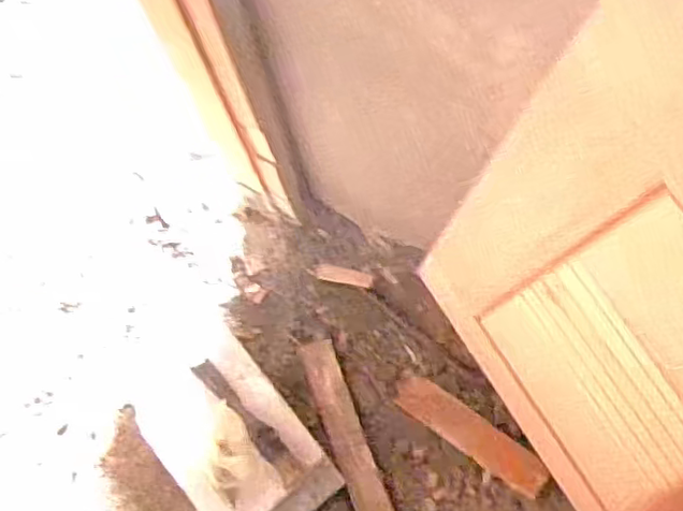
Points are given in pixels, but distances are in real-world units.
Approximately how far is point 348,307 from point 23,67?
807mm

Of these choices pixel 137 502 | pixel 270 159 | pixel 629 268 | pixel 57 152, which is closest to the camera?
pixel 629 268

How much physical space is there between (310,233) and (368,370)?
257 millimetres

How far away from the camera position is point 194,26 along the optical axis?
697mm

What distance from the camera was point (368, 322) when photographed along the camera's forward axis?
121.8 centimetres

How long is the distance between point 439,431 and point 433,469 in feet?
0.212

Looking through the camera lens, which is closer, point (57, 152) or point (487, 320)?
point (487, 320)

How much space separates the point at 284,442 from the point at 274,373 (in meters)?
0.159

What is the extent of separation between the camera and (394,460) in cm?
115.9

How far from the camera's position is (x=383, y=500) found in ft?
3.762

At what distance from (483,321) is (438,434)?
0.284 metres

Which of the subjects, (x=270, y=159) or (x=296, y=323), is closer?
(x=270, y=159)

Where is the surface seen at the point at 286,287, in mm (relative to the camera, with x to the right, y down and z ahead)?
(-97, 56, 1236)

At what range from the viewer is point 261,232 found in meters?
1.248

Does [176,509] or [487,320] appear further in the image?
[176,509]

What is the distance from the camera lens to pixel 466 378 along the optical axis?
3.906 ft

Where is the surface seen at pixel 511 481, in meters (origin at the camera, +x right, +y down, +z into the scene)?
(0.282, 0.374, 1.154)

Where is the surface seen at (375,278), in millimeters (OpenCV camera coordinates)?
(60, 41, 1245)

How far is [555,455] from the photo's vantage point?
1.009m

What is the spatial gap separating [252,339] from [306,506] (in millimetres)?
291

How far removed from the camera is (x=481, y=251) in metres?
0.871

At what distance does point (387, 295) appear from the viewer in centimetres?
123.2

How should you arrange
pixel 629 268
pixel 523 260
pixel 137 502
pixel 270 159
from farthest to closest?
pixel 137 502 > pixel 270 159 > pixel 523 260 > pixel 629 268
